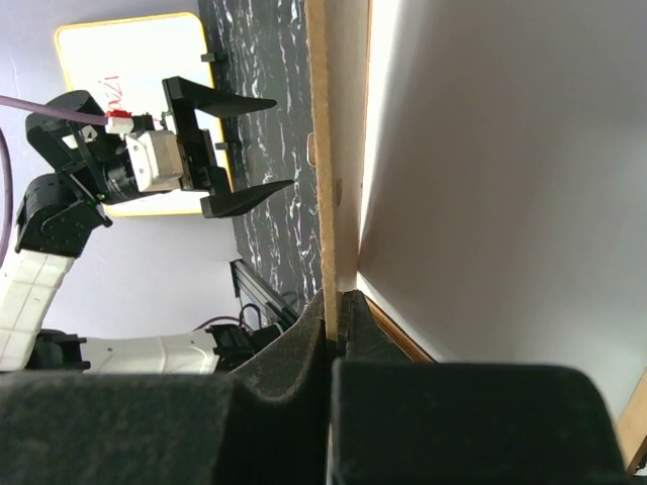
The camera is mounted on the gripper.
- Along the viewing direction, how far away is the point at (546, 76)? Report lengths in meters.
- 0.25 m from the camera.
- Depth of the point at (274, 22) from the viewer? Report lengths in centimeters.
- That's 57 cm.
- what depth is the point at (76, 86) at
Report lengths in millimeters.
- I'd say 831 mm.
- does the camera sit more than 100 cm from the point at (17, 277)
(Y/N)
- N
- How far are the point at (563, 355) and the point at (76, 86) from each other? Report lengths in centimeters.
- ~89 cm
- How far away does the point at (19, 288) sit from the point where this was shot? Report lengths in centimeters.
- Close to 50 cm.
